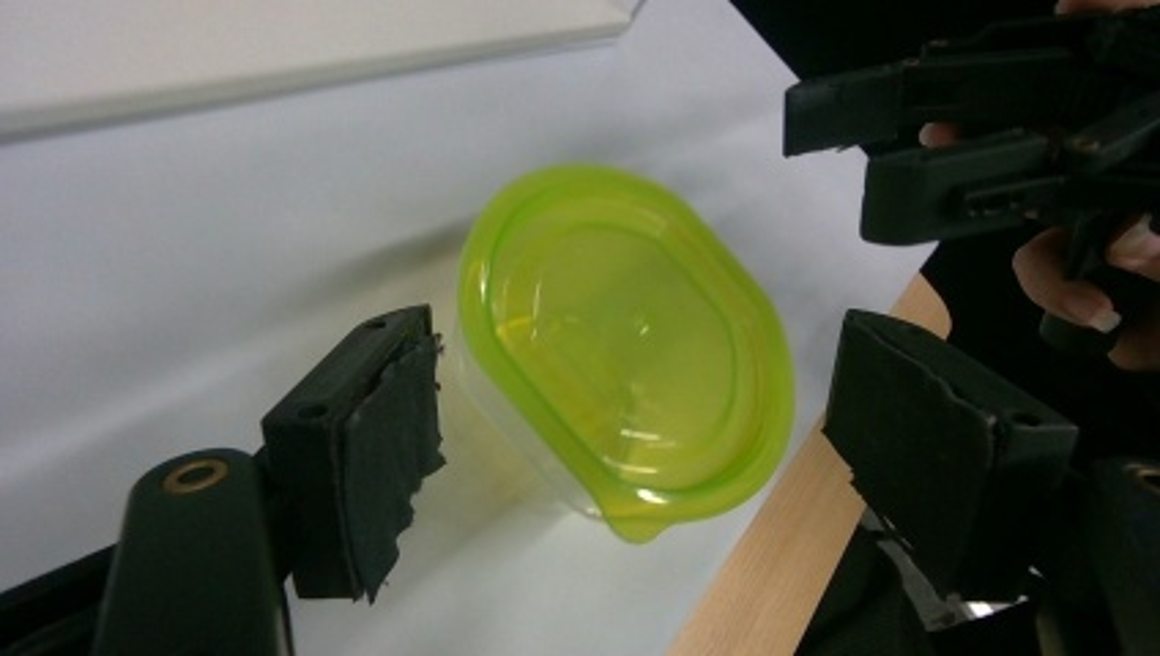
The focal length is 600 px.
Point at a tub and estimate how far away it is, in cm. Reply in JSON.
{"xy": [630, 356], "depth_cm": 15.9}
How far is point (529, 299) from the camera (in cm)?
14.9
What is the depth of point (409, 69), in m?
0.24
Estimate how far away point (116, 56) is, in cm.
17.2
